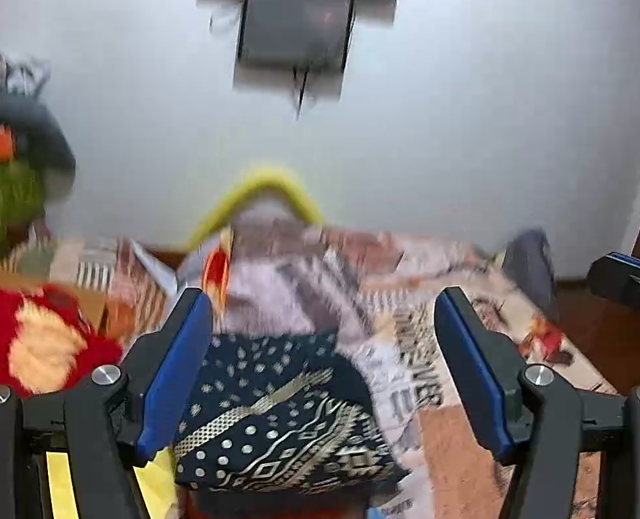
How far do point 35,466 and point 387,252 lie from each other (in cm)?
91.5

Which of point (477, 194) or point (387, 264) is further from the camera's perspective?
point (477, 194)

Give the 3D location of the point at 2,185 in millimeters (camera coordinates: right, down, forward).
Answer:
(-1135, -207, 1089)

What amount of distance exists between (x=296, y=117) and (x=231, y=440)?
135.1 centimetres

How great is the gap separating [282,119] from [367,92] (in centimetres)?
34.8

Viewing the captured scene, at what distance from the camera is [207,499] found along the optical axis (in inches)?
12.88

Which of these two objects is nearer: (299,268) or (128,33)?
(299,268)

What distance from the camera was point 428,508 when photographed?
1.295 ft

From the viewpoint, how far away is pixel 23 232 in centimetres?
127.7

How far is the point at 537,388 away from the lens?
72 mm

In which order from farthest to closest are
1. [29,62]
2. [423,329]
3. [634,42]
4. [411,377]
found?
[634,42] > [29,62] > [423,329] > [411,377]

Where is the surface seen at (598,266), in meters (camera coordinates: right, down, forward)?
(0.117, 0.008, 0.140)

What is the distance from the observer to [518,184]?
1706 mm

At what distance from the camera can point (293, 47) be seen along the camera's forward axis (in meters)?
1.277

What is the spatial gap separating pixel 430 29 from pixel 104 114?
1360 millimetres

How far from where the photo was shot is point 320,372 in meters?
0.452

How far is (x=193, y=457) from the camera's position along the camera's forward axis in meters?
0.304

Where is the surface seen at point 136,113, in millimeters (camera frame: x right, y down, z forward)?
(-731, -553, 1392)

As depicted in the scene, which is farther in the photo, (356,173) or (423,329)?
(356,173)

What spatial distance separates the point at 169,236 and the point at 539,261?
5.433 feet

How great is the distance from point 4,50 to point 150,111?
0.806 metres

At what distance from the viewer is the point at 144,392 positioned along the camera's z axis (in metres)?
0.077

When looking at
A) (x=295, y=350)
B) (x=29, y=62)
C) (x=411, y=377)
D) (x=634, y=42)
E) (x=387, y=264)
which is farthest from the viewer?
(x=634, y=42)
